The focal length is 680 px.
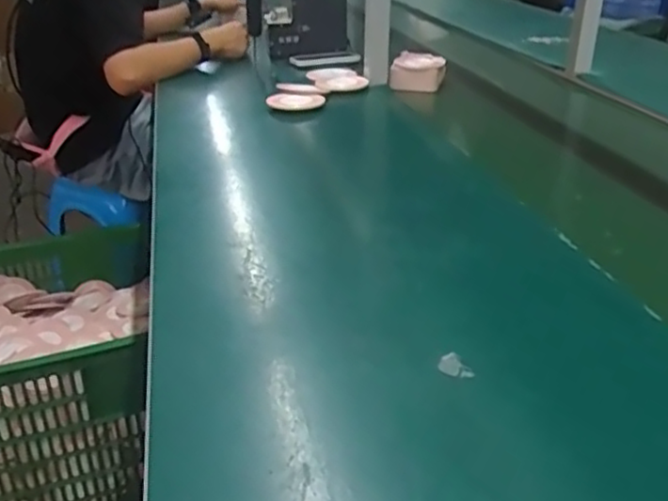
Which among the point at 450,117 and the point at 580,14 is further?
the point at 450,117

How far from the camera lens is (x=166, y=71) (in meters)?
1.428

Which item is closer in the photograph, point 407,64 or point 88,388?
point 88,388

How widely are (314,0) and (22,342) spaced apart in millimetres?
937

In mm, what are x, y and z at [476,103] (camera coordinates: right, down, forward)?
(315, -324, 1500)

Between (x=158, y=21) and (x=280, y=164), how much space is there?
2.007 feet

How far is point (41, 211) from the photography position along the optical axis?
173.4 cm

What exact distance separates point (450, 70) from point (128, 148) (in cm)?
75.8

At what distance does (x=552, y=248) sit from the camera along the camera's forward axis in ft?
2.341

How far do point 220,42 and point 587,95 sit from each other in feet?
2.618

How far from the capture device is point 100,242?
1.595 m

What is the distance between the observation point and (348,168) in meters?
1.429

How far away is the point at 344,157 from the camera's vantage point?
1.407 metres

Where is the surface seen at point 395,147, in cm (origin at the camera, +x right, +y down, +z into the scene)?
(12.4, -20.7, 136.2)

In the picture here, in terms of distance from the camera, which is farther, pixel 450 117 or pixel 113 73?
pixel 450 117

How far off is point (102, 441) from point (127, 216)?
0.638 meters

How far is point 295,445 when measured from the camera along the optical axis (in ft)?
1.410

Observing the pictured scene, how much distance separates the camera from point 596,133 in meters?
1.437

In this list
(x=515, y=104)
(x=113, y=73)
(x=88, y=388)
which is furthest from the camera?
(x=515, y=104)

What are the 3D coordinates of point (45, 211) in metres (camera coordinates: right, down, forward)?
(-0.734, -0.101, 1.732)

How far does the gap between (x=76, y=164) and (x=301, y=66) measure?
0.590m

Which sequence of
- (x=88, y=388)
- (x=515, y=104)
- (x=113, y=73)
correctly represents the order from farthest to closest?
(x=515, y=104) → (x=113, y=73) → (x=88, y=388)

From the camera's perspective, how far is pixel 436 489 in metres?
0.433
